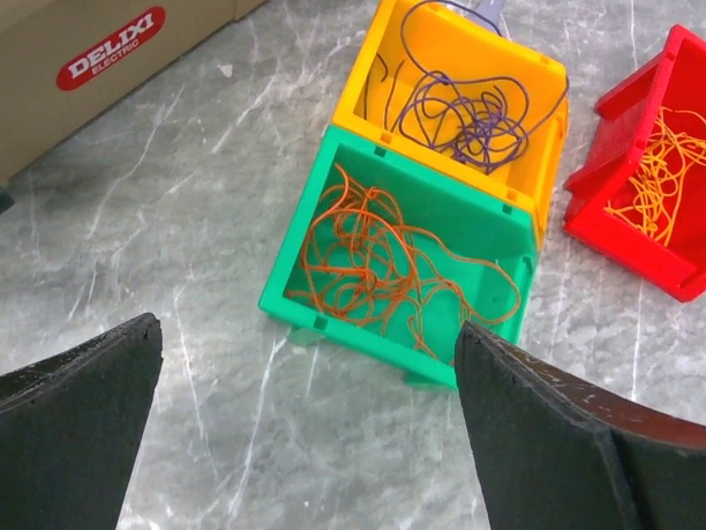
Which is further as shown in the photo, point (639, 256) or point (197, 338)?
point (639, 256)

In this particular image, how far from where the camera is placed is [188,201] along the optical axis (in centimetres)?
34.5

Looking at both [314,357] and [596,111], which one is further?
[596,111]

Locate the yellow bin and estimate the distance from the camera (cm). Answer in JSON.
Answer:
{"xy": [363, 75], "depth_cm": 31.2}

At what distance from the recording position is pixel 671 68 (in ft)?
1.373

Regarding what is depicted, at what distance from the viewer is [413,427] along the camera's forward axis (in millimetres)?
352

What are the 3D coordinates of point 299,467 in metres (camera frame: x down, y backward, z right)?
(0.133, -0.325, -0.036)

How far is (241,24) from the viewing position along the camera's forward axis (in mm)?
388

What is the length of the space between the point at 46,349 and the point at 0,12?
199mm

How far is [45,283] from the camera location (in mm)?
308

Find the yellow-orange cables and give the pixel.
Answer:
(673, 173)

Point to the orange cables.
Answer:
(365, 266)

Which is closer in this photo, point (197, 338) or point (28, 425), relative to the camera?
point (28, 425)

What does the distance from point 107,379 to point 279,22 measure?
36.4 cm

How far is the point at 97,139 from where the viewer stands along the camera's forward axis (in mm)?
338

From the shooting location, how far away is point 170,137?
35.2cm

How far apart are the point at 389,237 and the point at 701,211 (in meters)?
0.275

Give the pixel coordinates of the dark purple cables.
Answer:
(470,104)

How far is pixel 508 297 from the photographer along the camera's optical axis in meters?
0.342

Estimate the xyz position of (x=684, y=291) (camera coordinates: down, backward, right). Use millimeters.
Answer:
(21, -399, 259)
